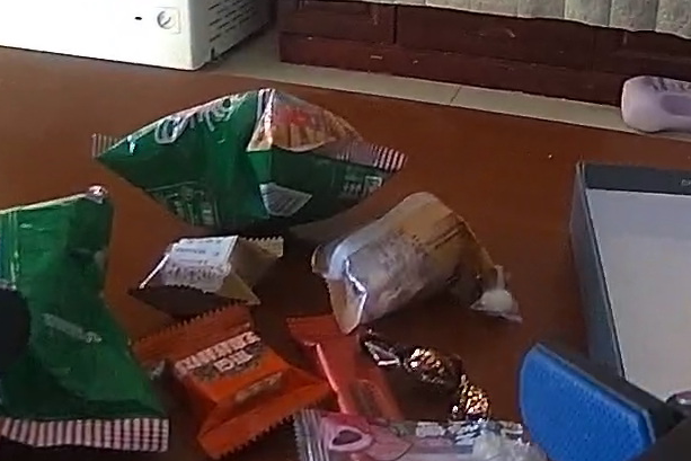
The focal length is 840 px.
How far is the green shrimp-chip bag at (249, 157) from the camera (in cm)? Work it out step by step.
Actual span ≈ 7.4 cm
Opposite edges: (233, 94), (269, 233)
Apparent span = √((269 − 233)² + (233 − 94)²) = 144 px
Depth = focal length × actual span / apparent span = 840 × 7.4 / 144 = 43.2 cm
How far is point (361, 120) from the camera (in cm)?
60.6
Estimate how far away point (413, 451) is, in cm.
27.9
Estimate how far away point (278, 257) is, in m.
0.43
